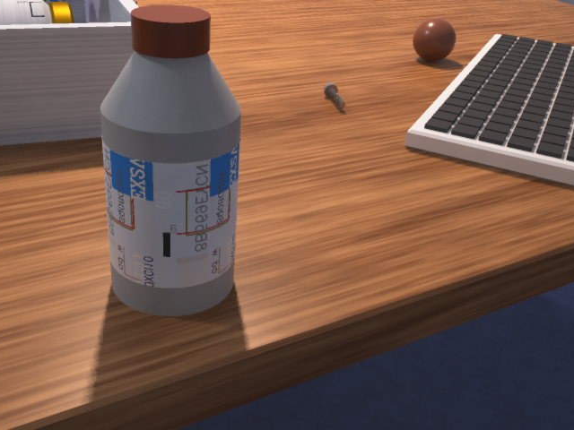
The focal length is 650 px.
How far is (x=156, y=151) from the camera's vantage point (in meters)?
0.243

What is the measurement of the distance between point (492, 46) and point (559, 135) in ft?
0.817

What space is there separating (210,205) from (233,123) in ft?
0.113

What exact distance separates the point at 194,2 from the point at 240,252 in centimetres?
60.9

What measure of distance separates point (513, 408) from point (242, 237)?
54.18 inches

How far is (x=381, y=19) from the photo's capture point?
84.0 cm

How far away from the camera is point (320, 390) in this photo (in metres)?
1.527

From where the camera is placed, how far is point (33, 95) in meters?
0.413

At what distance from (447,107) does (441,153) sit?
0.198 ft

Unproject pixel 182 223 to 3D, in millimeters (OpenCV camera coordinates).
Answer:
(-42, 3, 259)

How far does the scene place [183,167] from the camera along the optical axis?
24.7cm

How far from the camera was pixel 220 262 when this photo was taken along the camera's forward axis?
280mm

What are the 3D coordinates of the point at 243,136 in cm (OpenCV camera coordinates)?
(-3.1, -5.6, 46.3)

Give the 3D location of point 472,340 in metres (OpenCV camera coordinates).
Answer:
(0.488, 0.332, 1.733)

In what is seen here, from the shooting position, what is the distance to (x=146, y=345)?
0.263m

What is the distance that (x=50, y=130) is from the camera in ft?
1.404

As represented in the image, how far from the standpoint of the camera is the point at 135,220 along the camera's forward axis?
0.852 ft
